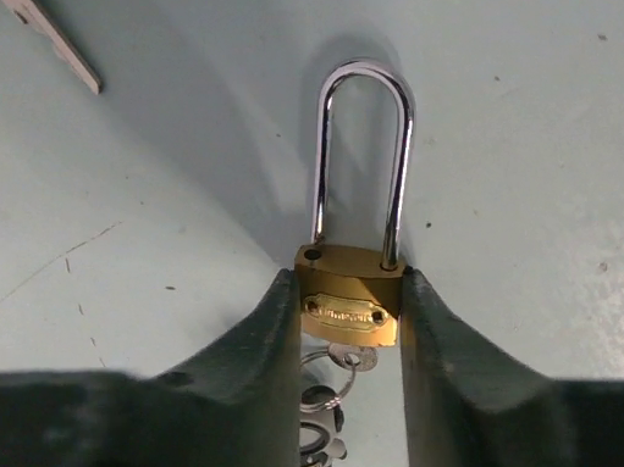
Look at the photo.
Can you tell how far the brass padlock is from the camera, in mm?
~136 millimeters
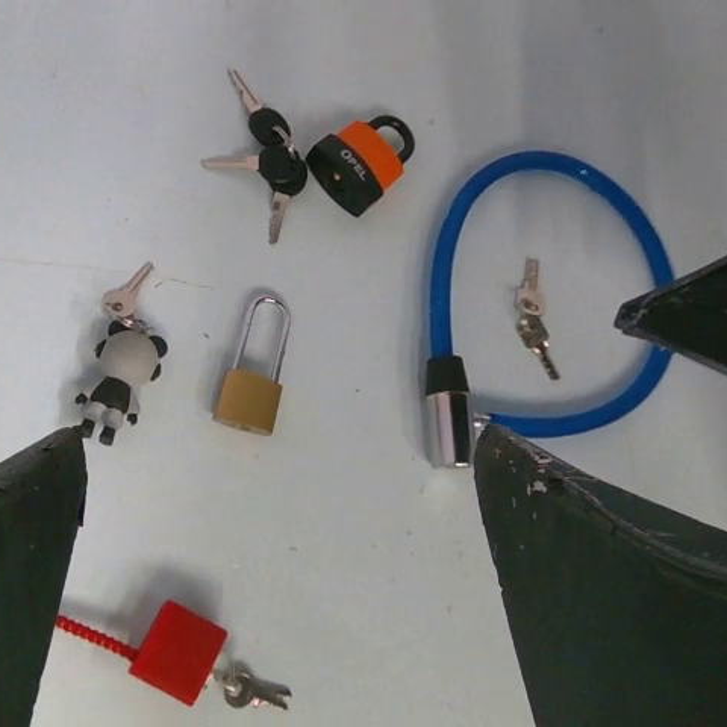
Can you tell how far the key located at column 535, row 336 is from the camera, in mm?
~398 millimeters
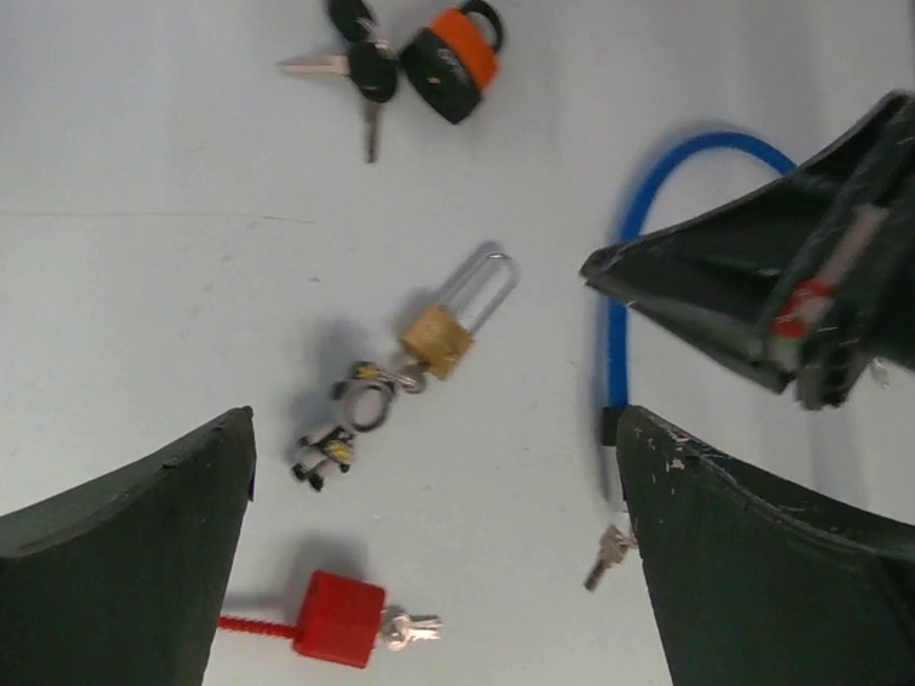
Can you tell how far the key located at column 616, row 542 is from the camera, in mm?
~368 millimeters
